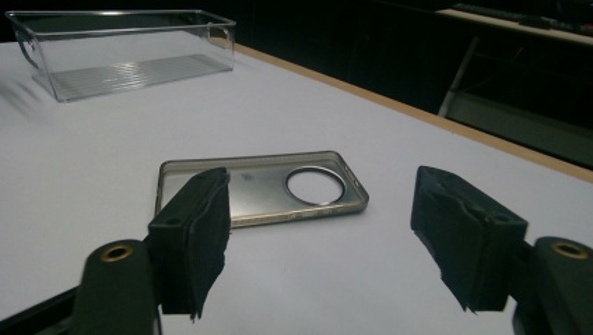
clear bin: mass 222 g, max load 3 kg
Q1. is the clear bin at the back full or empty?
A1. it looks empty

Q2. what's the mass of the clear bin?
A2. 222 g

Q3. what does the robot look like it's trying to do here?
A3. it seems to be lining up its open gripper to pick up a phone case.

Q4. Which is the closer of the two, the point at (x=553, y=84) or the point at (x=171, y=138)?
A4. the point at (x=171, y=138)

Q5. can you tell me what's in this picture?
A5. a clear phone case lies on a white table between two dark gripper fingers, with a clear plastic bin farther back.

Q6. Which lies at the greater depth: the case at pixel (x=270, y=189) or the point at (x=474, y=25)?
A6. The point at (x=474, y=25) sits farther back.

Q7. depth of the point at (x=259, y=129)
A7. Around 34.4 cm.

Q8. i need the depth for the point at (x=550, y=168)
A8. Approximately 39.7 cm.

